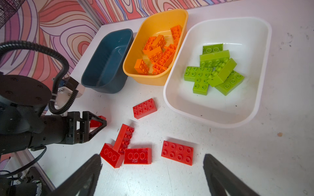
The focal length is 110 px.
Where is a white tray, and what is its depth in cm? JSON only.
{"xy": [221, 110], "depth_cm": 24.4}
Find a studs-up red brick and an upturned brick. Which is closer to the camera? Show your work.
Studs-up red brick: pixel (177, 152), depth ≈ 22.9 cm
Upturned brick: pixel (111, 155), depth ≈ 28.4 cm
Depths: 22.9 < 28.4
Closer to the camera: studs-up red brick
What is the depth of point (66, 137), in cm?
23.8
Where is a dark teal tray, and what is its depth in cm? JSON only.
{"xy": [105, 68], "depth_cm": 47.6}
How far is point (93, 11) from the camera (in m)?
0.67
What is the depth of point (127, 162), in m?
0.26
